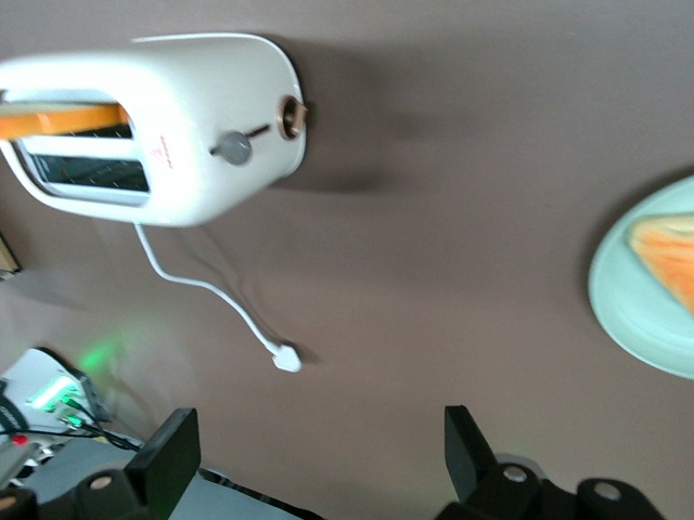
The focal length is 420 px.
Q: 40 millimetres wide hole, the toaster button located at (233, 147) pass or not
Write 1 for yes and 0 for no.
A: 1
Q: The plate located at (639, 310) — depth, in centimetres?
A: 37.1 centimetres.
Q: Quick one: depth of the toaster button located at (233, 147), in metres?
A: 0.287 metres.
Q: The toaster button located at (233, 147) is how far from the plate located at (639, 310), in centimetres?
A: 37.0 centimetres.
